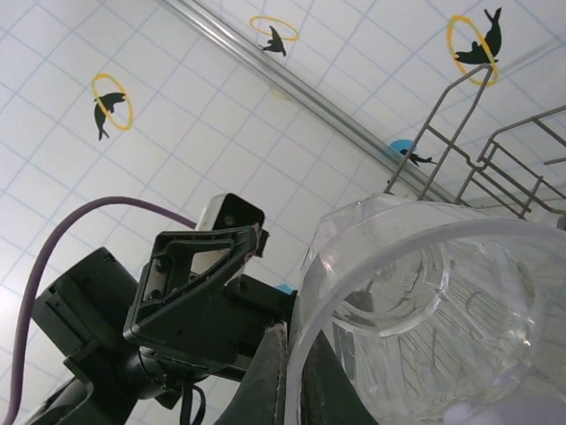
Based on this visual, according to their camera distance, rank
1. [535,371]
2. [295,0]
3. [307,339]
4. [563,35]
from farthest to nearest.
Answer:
[295,0]
[563,35]
[535,371]
[307,339]

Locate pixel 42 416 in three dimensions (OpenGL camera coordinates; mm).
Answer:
(-178, -151, -278)

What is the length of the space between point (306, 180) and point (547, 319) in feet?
2.139

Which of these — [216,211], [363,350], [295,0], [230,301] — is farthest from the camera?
[295,0]

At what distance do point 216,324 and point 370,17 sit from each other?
1.486ft

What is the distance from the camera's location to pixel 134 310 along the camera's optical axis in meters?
0.207

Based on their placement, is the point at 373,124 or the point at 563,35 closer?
the point at 563,35

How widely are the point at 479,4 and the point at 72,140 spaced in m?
0.665

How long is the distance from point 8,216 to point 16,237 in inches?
1.57

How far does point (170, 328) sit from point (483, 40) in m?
0.454

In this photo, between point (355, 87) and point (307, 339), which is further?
point (355, 87)

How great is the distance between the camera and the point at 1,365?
64.1 cm

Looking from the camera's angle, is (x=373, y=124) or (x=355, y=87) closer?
(x=355, y=87)

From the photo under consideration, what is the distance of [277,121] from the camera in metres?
0.757

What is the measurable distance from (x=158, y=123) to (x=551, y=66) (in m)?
0.614

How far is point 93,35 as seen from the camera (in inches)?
27.46

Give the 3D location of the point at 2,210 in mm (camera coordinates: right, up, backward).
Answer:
(-489, 3, -654)

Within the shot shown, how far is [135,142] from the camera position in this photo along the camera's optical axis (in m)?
0.703

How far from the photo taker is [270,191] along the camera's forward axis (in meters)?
0.748

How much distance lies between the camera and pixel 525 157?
55.7 centimetres

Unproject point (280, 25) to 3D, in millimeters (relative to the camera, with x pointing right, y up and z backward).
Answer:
(-4, 314, -628)

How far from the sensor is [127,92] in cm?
70.4

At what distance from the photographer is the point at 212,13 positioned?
0.716m
